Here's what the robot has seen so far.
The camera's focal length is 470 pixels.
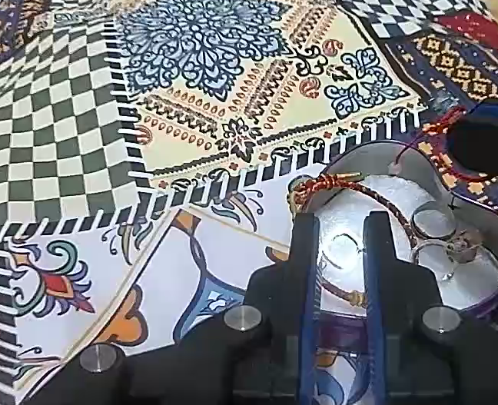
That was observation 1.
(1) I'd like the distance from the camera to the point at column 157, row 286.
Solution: 21.6 cm or so.
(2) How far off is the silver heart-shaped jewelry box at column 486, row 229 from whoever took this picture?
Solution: It's roughly 18.8 cm from the lens.
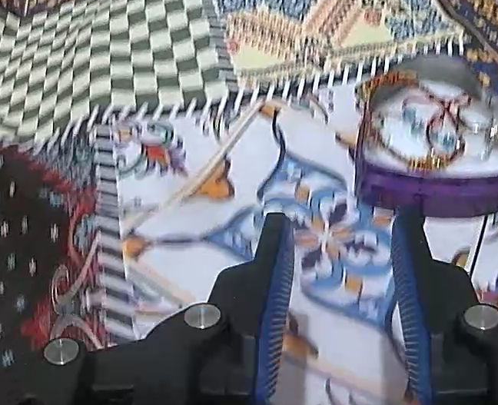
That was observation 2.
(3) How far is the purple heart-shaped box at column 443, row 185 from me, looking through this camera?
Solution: Roughly 20.9 cm from the viewpoint.
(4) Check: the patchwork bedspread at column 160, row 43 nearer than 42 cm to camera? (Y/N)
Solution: Y.
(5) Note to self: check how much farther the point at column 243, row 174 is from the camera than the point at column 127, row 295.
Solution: About 7.1 cm further away.
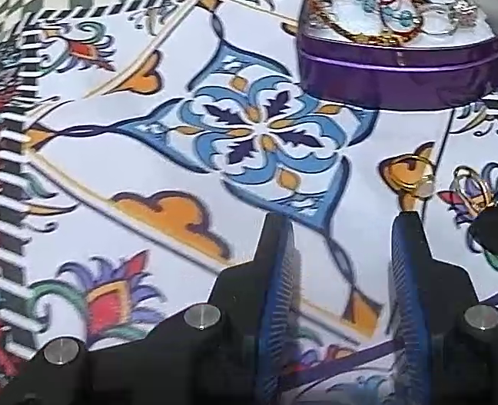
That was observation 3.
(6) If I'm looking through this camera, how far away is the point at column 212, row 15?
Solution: It's about 23.2 cm away.
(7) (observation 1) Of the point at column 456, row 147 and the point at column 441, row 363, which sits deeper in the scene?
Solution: The point at column 456, row 147 is more distant.
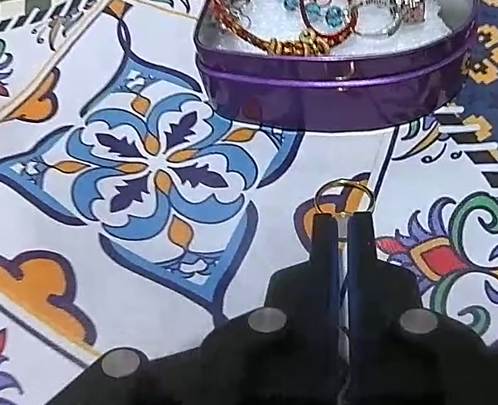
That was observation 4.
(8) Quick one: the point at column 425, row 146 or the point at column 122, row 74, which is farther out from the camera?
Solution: The point at column 122, row 74 sits farther back.
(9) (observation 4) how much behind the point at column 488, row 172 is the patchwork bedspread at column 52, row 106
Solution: It's 3.6 cm deeper.
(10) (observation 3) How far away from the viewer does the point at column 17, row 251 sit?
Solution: The depth is 13.8 cm.
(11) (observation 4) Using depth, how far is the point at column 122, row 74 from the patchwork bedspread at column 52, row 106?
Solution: 3.2 cm or so.
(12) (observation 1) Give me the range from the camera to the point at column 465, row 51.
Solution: Roughly 30.2 cm from the viewpoint.
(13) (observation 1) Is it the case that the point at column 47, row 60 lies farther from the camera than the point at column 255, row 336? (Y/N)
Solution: Y.
